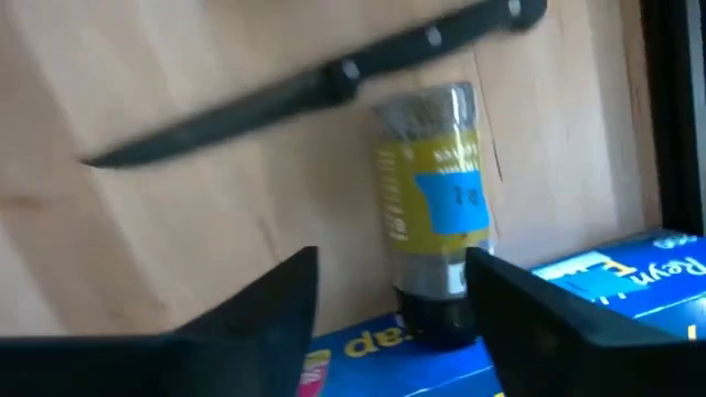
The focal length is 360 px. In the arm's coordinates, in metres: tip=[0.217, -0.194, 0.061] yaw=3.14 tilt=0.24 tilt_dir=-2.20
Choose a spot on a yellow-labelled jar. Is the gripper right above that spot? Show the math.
Yellow-labelled jar: pixel (429, 189)
Where the gripper would land: (360, 214)
Gap right in the picture ≈ 0.022 m
Gap up in the picture ≈ 0.017 m
Picture right, in the arm's axes = (cos(yaw), sin(yaw)) = (cos(3.14), sin(3.14)) = (-1.000, 0.002)
Picture up, in the arm's axes = (-sin(yaw), cos(yaw)) = (-0.002, -1.000)
Move = gap right × picture right + gap up × picture up = 0.022 × (-1.000, 0.002) + 0.017 × (-0.002, -1.000) = (-0.022, -0.017) m
Target = tip + move = (0.217, -0.194) + (-0.022, -0.017) = (0.195, -0.211) m
Distance to move = √((-0.022)² + (-0.017)²) = 0.028 m
Lined up (within 0.02 m)? 0.028 ≥ 0.02, so no
